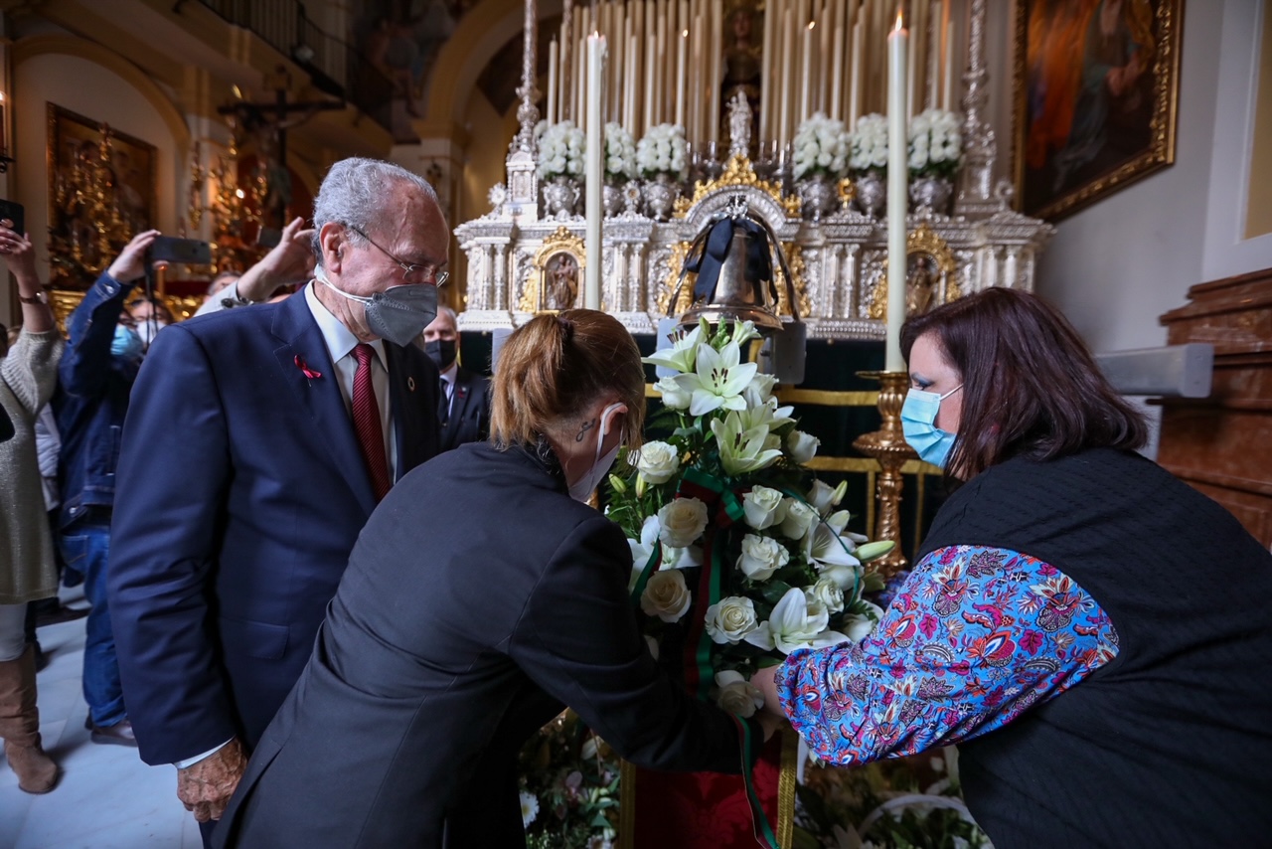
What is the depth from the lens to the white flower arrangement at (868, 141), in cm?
438.3
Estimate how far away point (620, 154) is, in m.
4.45
